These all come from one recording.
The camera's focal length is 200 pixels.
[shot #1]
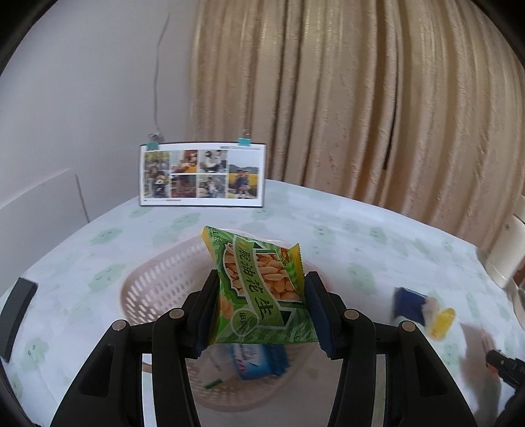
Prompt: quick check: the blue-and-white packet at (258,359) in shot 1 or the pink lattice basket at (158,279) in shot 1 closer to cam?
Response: blue-and-white packet

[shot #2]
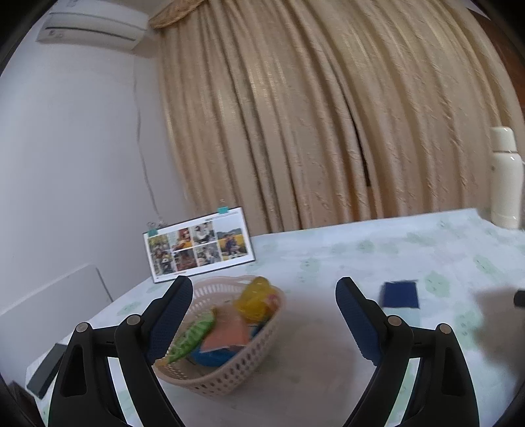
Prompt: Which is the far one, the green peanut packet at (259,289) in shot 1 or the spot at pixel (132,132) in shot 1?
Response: spot at pixel (132,132) in shot 1

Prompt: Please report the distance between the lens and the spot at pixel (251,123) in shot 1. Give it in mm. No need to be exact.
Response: 865

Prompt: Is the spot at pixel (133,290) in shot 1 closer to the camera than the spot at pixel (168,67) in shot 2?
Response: yes

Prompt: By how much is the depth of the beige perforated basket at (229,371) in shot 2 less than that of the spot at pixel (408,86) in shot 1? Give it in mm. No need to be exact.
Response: 408

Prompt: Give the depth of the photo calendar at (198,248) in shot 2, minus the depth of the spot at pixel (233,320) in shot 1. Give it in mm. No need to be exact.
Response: 410

